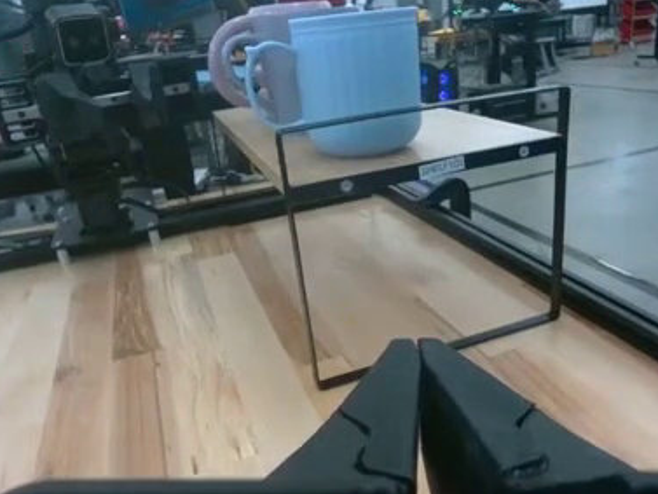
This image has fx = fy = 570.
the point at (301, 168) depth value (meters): 0.39
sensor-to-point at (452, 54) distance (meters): 4.67
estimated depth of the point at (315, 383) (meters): 0.41
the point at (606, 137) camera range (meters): 4.29
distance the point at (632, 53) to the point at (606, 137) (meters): 1.52
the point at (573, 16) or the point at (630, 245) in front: point at (630, 245)
